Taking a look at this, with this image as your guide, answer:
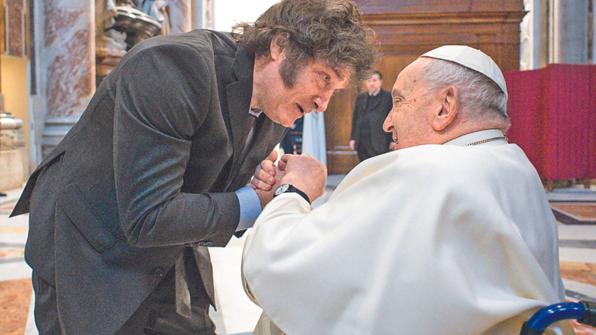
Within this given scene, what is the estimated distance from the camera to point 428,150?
4.28 ft

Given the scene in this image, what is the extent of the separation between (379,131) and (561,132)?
3130mm

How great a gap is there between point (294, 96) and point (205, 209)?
0.50 m

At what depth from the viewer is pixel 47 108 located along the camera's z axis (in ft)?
26.9

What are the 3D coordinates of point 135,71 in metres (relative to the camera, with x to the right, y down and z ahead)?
(-0.42, -0.25, 1.41)

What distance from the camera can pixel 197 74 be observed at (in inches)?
57.3

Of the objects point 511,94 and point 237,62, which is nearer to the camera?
point 237,62

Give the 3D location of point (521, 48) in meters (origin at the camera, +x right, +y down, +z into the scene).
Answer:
(5.99, -3.20, 14.56)

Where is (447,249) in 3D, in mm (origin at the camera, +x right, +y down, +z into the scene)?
(327, 179, 1188)

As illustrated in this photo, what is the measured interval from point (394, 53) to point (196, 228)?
8.61 metres

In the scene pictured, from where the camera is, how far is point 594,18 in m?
11.0

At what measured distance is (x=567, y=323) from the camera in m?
1.33

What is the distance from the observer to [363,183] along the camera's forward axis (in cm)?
136

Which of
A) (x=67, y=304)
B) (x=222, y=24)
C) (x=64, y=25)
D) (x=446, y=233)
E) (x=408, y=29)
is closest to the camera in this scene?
(x=446, y=233)

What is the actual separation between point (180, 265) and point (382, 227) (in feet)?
2.74

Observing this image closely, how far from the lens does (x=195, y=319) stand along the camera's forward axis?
189cm

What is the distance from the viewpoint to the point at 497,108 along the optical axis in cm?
147

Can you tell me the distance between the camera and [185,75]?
144cm

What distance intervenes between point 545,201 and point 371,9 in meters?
8.49

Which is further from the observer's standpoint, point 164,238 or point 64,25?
point 64,25

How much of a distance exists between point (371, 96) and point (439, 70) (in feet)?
19.3

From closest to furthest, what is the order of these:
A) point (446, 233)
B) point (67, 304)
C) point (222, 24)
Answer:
point (446, 233), point (67, 304), point (222, 24)

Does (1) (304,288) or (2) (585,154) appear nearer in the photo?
(1) (304,288)
